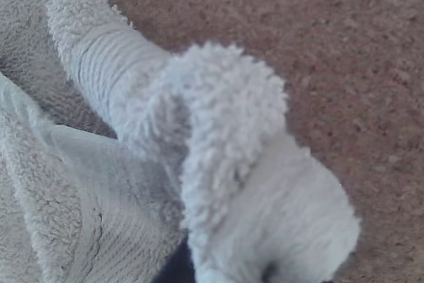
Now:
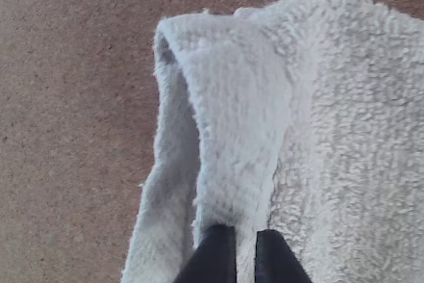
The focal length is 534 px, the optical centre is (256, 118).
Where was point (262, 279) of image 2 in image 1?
on the gripper
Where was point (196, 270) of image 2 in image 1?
on the gripper
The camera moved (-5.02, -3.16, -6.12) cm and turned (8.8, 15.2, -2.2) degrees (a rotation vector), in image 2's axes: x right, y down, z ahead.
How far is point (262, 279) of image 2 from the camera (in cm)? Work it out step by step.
Match in image 1: it moves with the camera, so can't triangulate
Depth ≈ 7.0 cm
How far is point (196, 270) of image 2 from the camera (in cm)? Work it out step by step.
Match in image 1: it moves with the camera, so can't triangulate
Depth ≈ 7.2 cm
